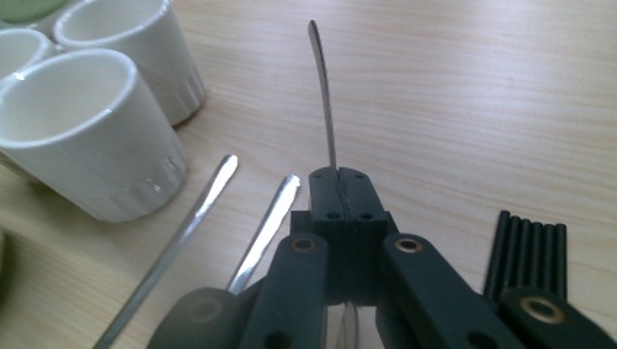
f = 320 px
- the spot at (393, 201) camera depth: 167 millimeters
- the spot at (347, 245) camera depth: 80 millimeters
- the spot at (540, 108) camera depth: 196 millimeters
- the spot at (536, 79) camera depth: 212 millimeters
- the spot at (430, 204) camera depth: 164 millimeters
